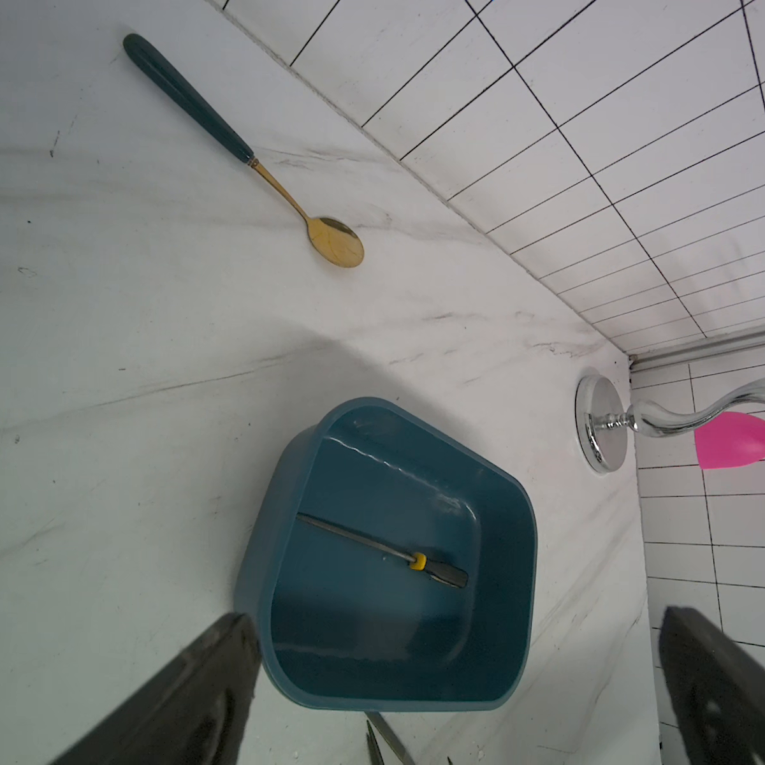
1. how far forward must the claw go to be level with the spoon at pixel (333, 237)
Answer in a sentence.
Along the gripper's pointing direction, the spoon at pixel (333, 237) lies ahead of the fingertips by 30.9 cm.
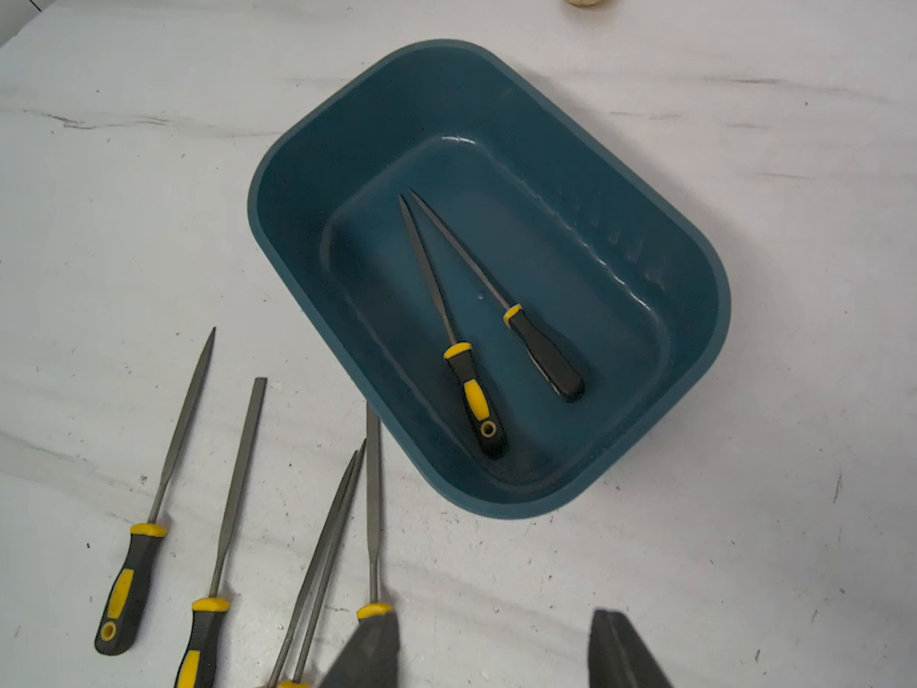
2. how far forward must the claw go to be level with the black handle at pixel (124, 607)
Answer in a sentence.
Along the gripper's pointing direction, the black handle at pixel (124, 607) lies ahead of the fingertips by 11.9 cm.
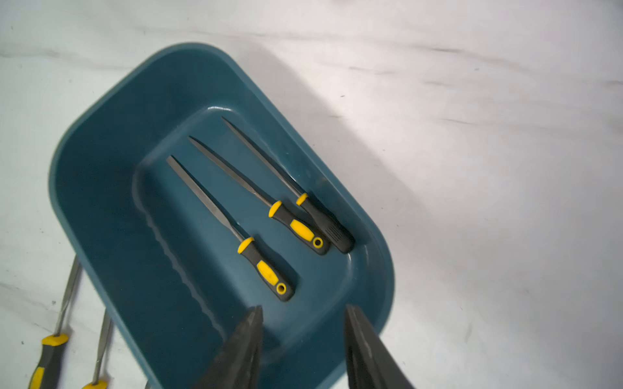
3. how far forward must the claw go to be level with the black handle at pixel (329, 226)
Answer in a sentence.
Along the gripper's pointing direction, the black handle at pixel (329, 226) lies ahead of the fingertips by 9.1 cm.
